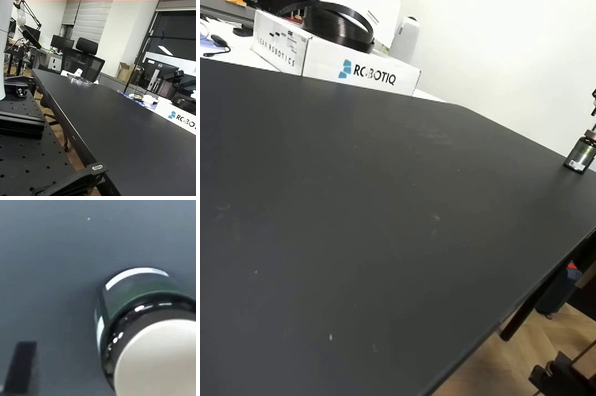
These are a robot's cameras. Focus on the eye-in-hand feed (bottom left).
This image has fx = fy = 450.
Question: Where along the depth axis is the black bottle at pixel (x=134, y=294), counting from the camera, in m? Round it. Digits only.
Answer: 0.24

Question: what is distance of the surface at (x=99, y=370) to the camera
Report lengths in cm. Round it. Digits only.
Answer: 33

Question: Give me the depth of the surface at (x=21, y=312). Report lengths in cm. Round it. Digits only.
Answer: 32

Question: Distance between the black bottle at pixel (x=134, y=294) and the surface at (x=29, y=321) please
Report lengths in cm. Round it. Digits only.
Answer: 10

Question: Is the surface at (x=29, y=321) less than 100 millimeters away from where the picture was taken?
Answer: no

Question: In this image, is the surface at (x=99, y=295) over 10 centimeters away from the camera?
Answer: yes

